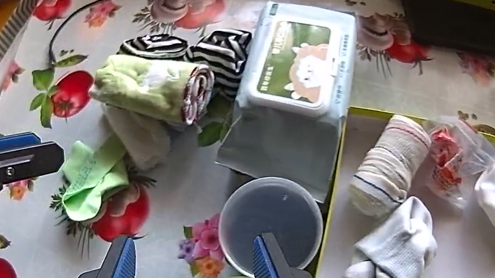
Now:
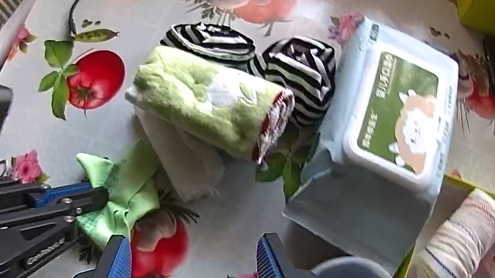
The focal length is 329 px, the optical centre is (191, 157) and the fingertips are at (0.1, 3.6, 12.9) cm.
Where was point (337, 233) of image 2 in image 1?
[263, 171]
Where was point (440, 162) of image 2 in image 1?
[339, 92]
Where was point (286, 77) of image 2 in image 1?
[208, 59]
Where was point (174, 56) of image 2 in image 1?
[123, 59]
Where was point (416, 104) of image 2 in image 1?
[309, 52]
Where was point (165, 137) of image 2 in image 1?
[123, 122]
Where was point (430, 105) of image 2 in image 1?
[322, 51]
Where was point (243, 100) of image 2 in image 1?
[169, 77]
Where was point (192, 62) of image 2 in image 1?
[136, 61]
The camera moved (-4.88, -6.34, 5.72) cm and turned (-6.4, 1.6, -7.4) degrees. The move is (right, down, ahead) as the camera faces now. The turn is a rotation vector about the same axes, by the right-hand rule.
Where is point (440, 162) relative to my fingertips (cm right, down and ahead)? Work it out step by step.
In image 1: (339, 92)
Lens distortion: too large to triangulate
Depth by eye ≈ 16.8 cm
Right of the camera ≈ 16.1 cm
Down from the camera ≈ 0.3 cm
From the fingertips = (right, down, depth) - fingertips = (16.1, 0.3, 16.8) - (0.1, 3.6, 12.9) = (16.0, -3.3, 3.9) cm
Between the fingers? no
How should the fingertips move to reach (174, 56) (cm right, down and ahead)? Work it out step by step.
In image 1: (123, 59)
Lens distortion: too large to triangulate
Depth by eye ≈ 23.7 cm
Right of the camera ≈ -1.2 cm
Down from the camera ≈ -7.6 cm
From the fingertips = (right, down, depth) - fingertips = (-1.2, -7.6, 23.7) - (0.1, 3.6, 12.9) = (-1.3, -11.2, 10.8) cm
Between the fingers? no
